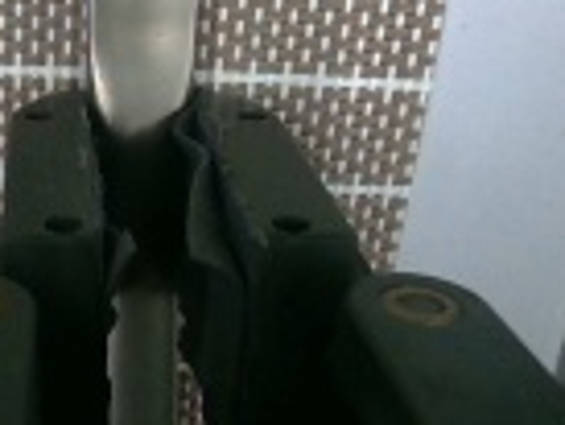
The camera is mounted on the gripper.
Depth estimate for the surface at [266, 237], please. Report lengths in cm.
7.3 centimetres.
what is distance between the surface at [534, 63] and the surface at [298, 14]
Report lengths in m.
0.027 metres.
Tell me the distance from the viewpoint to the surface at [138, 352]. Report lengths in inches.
3.9 inches.
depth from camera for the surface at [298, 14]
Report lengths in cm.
10.3 centimetres.
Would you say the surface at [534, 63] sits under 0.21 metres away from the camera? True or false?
True.
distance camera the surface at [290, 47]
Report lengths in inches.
4.1 inches.
